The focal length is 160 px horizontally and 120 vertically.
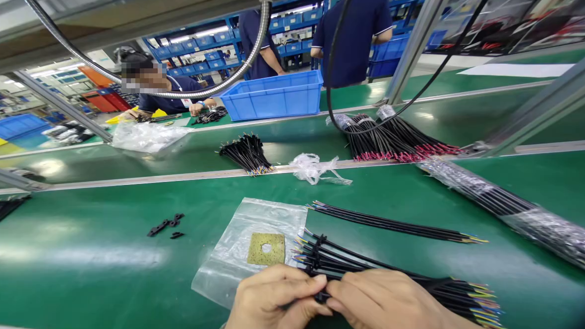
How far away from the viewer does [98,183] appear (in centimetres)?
47.3

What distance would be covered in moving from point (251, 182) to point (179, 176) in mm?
277

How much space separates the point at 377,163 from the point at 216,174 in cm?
48.1

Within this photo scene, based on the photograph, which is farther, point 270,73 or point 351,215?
point 270,73

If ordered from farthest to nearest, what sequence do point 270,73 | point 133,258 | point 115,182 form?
1. point 270,73
2. point 115,182
3. point 133,258

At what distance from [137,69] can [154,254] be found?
1288mm

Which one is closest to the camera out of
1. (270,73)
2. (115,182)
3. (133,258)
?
(133,258)

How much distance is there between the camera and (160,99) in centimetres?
100.9

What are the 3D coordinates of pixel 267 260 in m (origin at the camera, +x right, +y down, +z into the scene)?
(-0.046, 0.230, 0.278)

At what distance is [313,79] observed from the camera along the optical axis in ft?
2.92

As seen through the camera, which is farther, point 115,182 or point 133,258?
point 115,182

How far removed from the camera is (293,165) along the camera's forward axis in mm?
474

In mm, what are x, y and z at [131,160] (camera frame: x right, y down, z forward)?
(-884, -32, 706)

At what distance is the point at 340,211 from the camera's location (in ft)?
1.17

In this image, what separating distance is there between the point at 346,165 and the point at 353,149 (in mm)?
87

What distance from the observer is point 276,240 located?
30.6 centimetres

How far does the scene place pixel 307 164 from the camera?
0.46m

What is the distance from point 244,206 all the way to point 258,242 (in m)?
0.11

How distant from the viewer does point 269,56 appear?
136.7cm

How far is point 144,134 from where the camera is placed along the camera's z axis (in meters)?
0.64

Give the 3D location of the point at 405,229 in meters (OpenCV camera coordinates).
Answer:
(0.202, 0.158, 0.330)

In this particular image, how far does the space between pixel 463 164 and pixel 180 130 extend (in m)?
1.08
